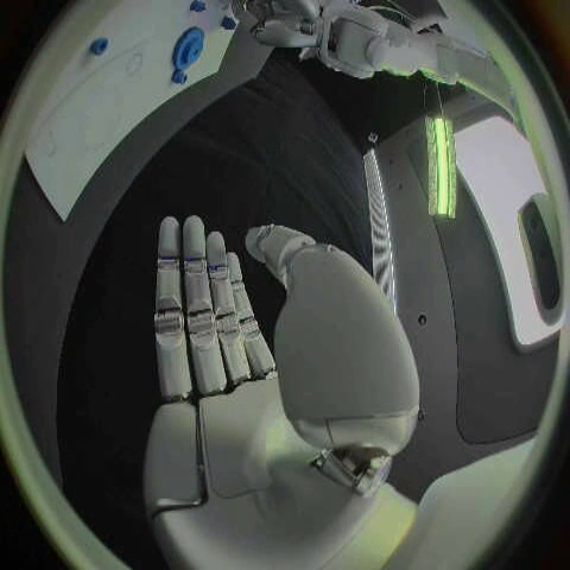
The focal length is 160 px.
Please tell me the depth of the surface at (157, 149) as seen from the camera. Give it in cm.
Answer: Its depth is about 24.2cm.
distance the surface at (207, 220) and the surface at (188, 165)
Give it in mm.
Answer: 118mm
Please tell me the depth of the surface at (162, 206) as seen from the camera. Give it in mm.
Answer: Approximately 246mm.
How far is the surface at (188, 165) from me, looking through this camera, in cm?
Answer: Estimated at 28.4cm.
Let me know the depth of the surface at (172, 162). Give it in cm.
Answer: Roughly 26.3cm from the viewpoint.
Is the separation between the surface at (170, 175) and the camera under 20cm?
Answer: no
